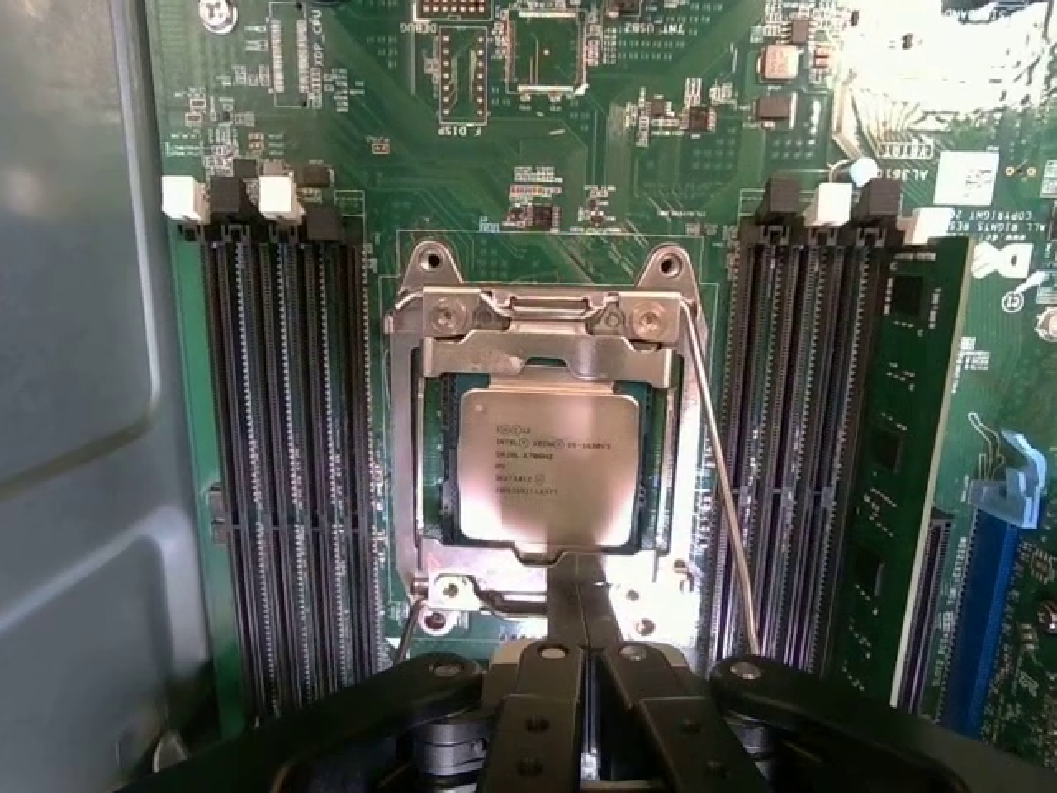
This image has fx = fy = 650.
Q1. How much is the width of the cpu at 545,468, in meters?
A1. 0.044 m

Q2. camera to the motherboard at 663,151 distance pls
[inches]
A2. 5.8 in

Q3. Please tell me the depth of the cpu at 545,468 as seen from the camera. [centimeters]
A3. 15.8 cm

